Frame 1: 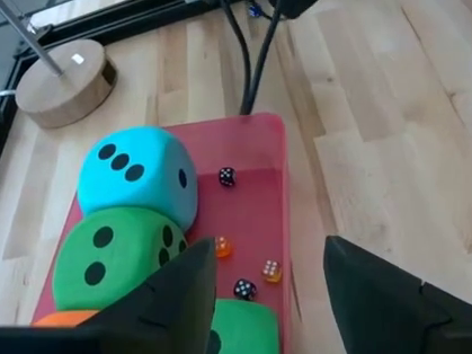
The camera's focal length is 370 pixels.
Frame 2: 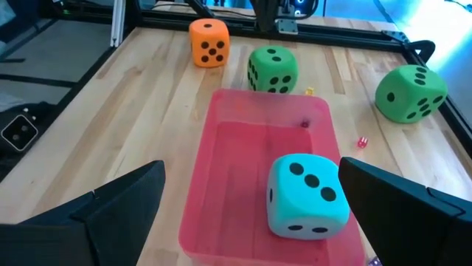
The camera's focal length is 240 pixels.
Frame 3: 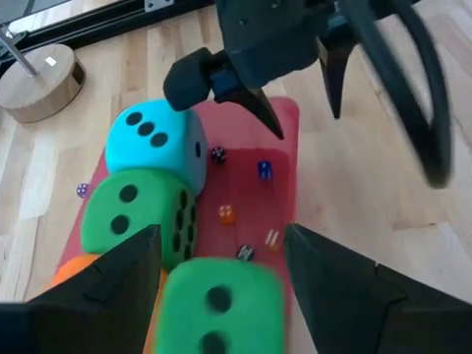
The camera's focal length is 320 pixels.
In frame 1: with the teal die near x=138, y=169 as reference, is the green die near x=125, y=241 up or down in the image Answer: down
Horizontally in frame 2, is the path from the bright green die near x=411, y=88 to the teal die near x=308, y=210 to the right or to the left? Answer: left
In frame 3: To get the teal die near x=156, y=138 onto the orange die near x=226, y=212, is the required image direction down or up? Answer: down
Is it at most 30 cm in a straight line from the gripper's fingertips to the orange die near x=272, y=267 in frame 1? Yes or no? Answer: yes
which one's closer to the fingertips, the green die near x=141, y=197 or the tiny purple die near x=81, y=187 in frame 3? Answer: the green die
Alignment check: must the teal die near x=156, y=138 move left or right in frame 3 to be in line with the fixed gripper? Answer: right
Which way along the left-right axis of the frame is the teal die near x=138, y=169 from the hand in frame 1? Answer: left
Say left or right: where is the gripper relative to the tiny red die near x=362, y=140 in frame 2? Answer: left
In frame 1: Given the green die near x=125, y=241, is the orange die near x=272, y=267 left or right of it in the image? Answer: right
